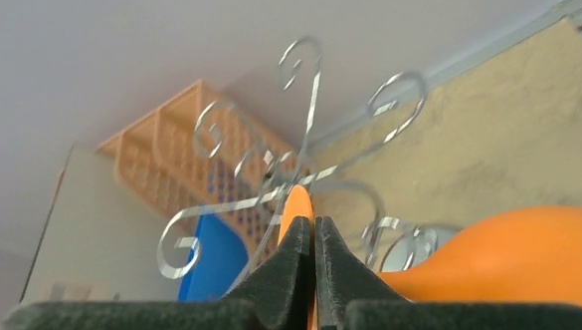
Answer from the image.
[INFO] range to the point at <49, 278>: 56.0 cm
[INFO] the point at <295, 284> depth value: 8.7 cm
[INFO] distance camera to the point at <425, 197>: 61.1 cm
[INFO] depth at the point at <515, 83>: 60.2 cm
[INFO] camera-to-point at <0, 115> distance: 64.9 cm
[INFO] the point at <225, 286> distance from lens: 62.3 cm
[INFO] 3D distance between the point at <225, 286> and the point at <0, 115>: 41.0 cm
